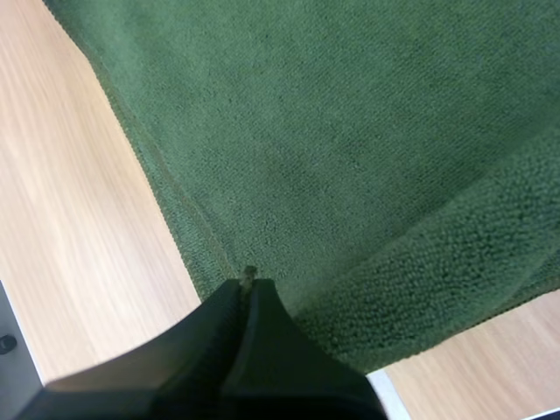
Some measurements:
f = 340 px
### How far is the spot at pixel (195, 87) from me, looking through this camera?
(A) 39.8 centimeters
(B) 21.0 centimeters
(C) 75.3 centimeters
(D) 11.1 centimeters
B

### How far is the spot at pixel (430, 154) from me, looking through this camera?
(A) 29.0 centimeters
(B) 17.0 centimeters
B

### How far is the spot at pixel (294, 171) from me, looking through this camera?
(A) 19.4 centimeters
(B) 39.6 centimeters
A

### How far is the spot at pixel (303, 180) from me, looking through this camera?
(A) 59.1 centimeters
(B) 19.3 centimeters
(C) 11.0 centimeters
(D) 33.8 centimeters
B

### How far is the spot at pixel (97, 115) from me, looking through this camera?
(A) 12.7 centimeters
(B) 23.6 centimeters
B

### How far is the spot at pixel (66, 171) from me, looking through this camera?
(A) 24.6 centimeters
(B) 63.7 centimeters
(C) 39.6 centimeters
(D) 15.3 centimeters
A

